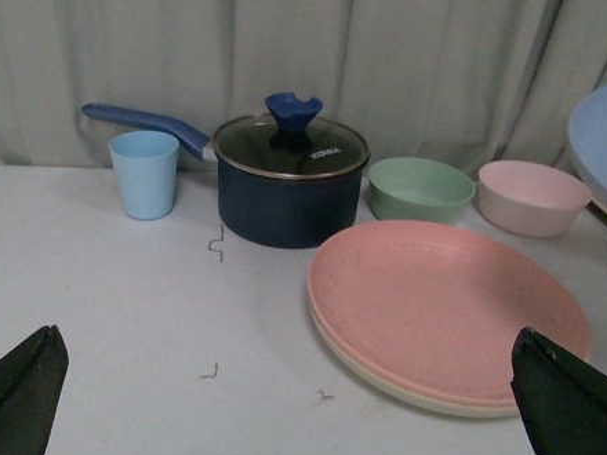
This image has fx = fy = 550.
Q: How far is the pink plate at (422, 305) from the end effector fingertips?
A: About 43.1 cm straight-line.
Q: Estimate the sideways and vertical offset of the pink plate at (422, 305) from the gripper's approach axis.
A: The gripper should go 16.8 cm to the right and 24.7 cm down.
